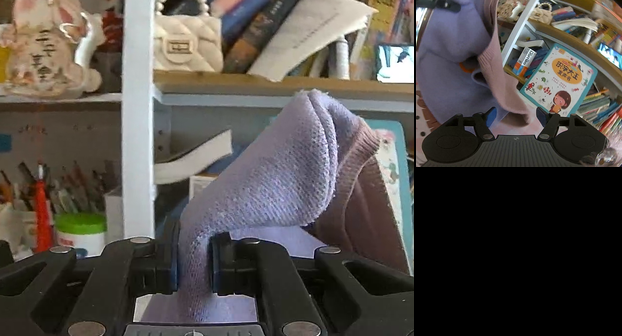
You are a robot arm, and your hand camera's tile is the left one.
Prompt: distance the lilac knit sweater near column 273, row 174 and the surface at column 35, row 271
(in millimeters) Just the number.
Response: 82

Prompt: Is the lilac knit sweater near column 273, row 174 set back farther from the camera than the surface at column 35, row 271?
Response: Yes

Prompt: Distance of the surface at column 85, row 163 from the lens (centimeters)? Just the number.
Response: 75.8

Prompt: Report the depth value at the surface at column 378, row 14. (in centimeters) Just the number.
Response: 56.6

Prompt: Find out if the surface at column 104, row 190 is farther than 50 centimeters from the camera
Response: Yes

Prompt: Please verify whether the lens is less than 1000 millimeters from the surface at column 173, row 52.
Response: Yes

